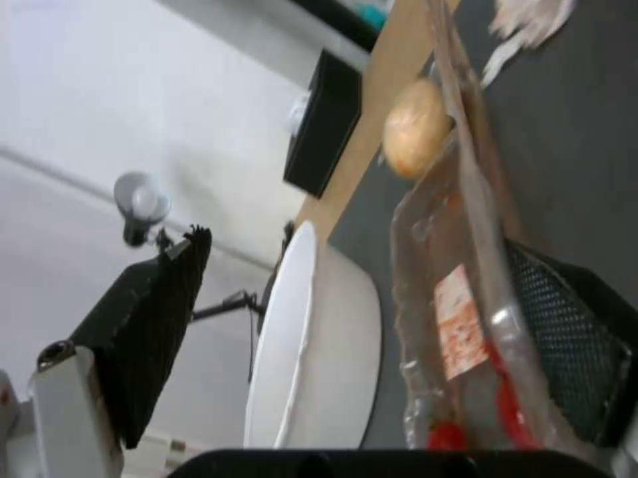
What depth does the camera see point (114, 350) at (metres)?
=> 0.075
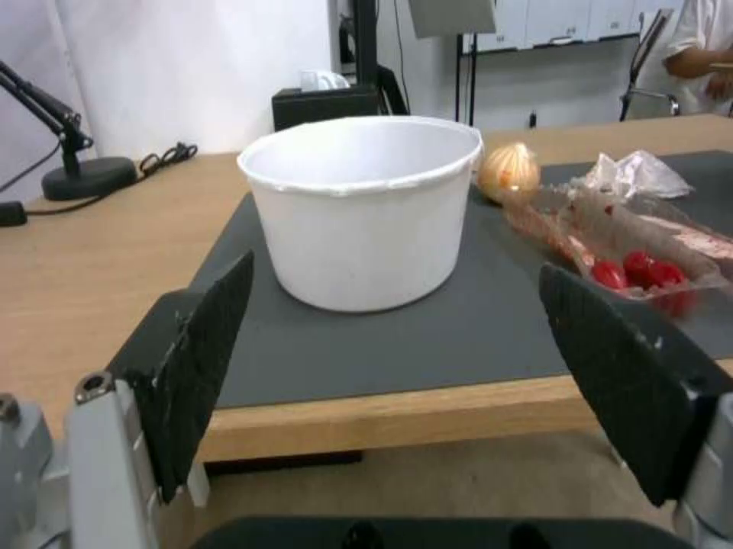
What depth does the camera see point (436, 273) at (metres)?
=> 0.340
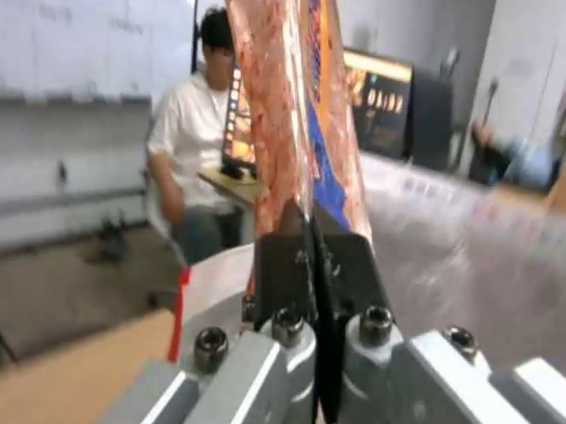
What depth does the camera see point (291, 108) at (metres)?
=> 0.135
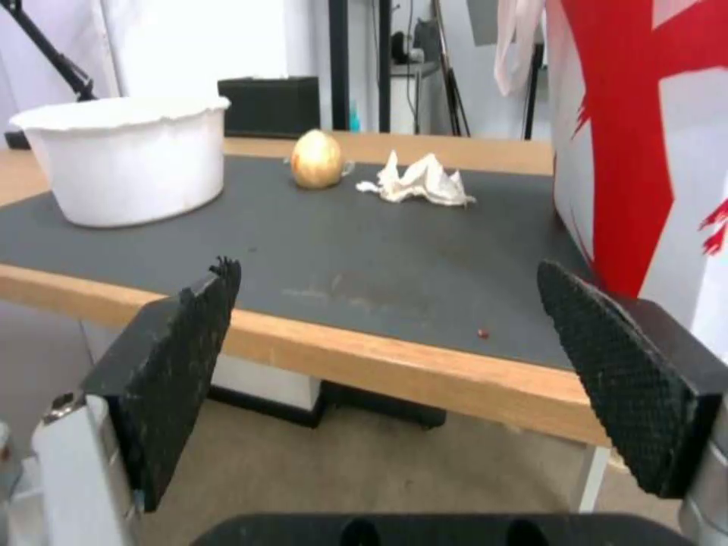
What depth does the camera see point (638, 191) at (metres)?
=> 0.218
